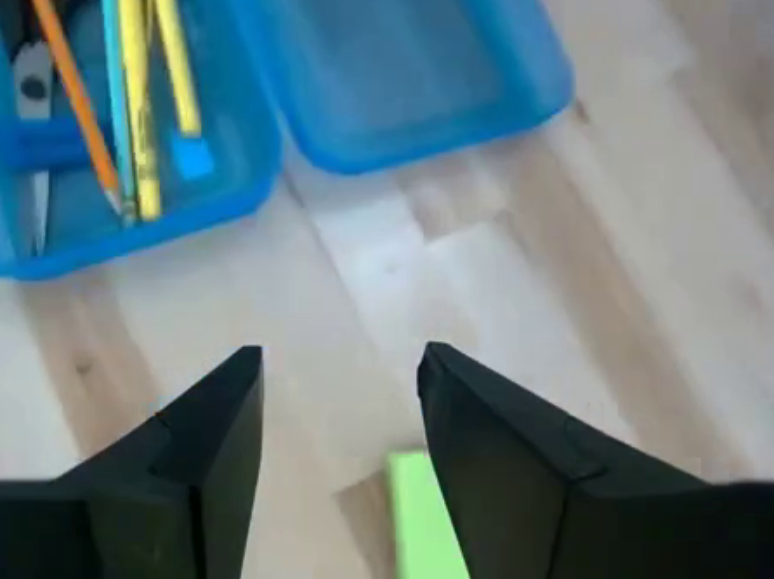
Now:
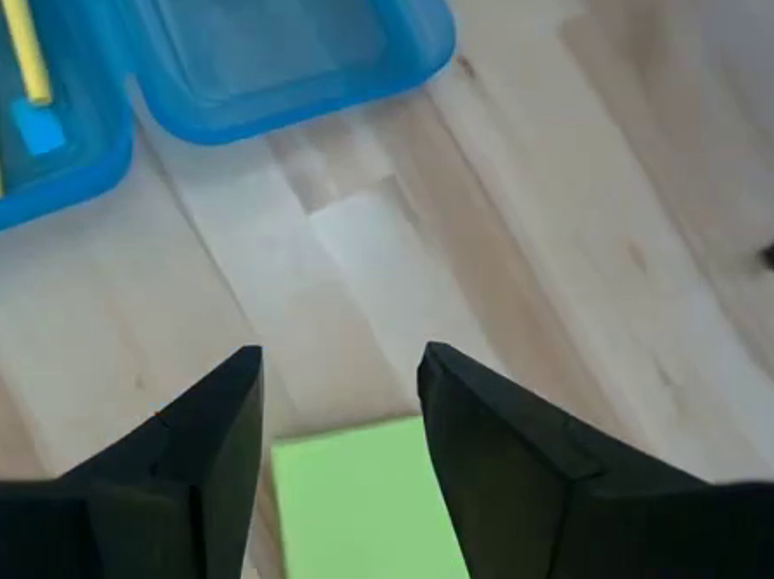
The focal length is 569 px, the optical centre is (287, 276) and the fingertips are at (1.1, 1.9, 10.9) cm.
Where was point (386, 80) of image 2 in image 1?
[503, 122]
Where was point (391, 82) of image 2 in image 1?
[508, 124]
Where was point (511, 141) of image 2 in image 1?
[621, 182]
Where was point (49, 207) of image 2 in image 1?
[198, 225]
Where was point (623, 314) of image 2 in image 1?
[737, 353]
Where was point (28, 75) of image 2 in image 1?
[182, 109]
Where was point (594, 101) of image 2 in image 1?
[705, 147]
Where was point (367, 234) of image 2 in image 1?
[482, 263]
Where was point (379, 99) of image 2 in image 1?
[496, 139]
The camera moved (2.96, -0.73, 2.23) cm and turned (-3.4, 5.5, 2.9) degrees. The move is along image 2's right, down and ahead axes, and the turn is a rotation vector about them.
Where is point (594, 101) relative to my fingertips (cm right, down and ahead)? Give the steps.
Match in image 1: (705, 147)
Lens distortion: small, but the point shifts too little to triangulate reliably
Depth by eye ≈ 26.8 cm
Right of the camera ≈ 14.6 cm
Down from the camera ≈ -8.4 cm
Offset = (right, down, depth) - fingertips = (14.6, -8.4, 26.8) - (1.1, 1.9, 10.9) = (13.5, -10.3, 15.9) cm
Would closing now pinch that exact spot? no
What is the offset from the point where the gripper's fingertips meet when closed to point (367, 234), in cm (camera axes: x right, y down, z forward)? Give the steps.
Match in image 1: (482, 263)
Lens distortion: small
Corrected for the turn = (482, 263) rotated by (3.4, -5.5, -2.9) degrees = (422, 222)
Shift in x = 422 - 367 = 55 px
Pixels from centre = 422 - 287 = 135 px
Depth = (focal length × move right - pixels from centre × move ahead) / shift = (569 × 2.96 - 135 × 2.23) / 55 = (1684.24 - 301.05) / 55 = 1383.19 / 55 = 25.1 cm
Right of the camera = (x - centre x) × depth / focal length = (367 - 287) × 25.1 / 569 = 3.5 cm
Down from the camera = (y - centre y) × depth / focal length = (234 - 276) × 25.1 / 569 = -1.9 cm
Offset = (right, down, depth) - fingertips = (3.5, -1.9, 25.1) - (1.1, 1.9, 10.9) = (2.4, -3.8, 14.2) cm
Would closing now pinch that exact spot? no
